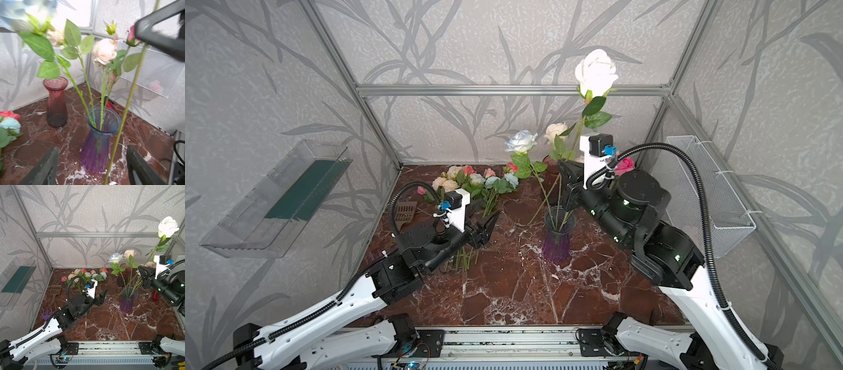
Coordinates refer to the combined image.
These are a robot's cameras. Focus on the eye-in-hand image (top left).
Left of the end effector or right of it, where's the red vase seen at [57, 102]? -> left
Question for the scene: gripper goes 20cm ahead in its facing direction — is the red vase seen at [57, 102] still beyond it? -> yes
